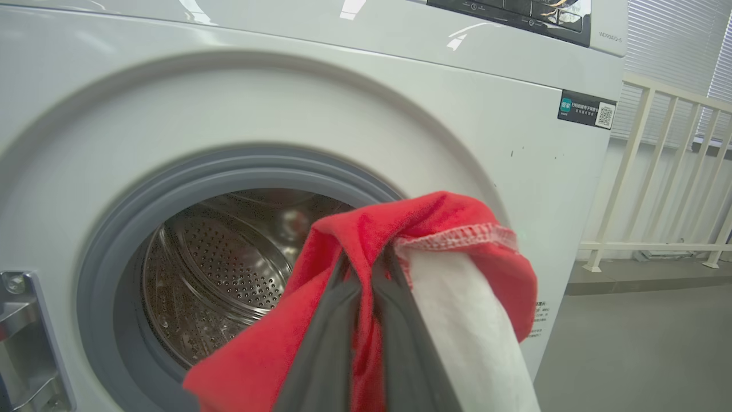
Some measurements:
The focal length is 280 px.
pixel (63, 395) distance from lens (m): 0.235
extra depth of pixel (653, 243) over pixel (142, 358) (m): 1.222
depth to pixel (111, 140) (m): 0.191
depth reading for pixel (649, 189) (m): 1.382
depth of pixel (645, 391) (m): 0.908
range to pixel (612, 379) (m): 0.945
